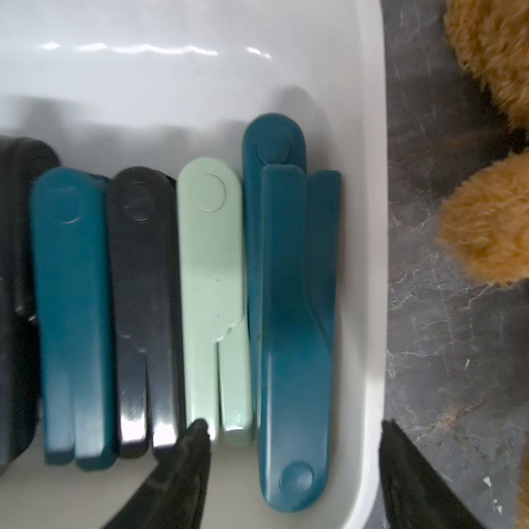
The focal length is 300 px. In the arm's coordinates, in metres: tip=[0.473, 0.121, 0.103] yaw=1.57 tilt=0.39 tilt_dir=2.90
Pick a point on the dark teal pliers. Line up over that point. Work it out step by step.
Dark teal pliers: pixel (293, 321)
Where the gripper would land: (293, 386)
Offset right in the picture ≈ 0.000 m
Offset up in the picture ≈ 0.026 m
Picture right, in the arm's axes = (cos(yaw), sin(yaw)) = (cos(1.57), sin(1.57)) = (0.001, 1.000)
Picture up, in the arm's axes = (-sin(yaw), cos(yaw)) = (-1.000, 0.001)
Move = offset right · picture right + offset up · picture up = 0.000 · (0.001, 1.000) + 0.026 · (-1.000, 0.001) = (-0.026, 0.000) m
Goal = tip + move = (0.473, 0.121) + (-0.026, 0.000) = (0.447, 0.121) m
Distance to move = √((-0.026)² + 0.000²) = 0.026 m
Lined up already (within 0.02 m)? 0.026 ≥ 0.02, so no
